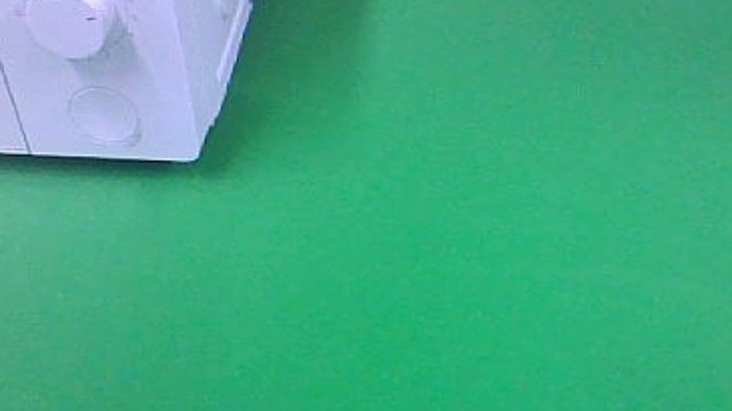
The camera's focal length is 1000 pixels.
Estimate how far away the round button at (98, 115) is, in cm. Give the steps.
Real size ≈ 3.4 cm
Opposite edges: (71, 115), (137, 115)
Apparent size = 137 − 71 = 66 px
Depth = focal length × real size ÷ apparent size = 1000 × 3.4 ÷ 66 = 51.5 cm
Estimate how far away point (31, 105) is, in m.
0.507
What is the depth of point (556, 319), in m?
0.469
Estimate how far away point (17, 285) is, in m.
0.487
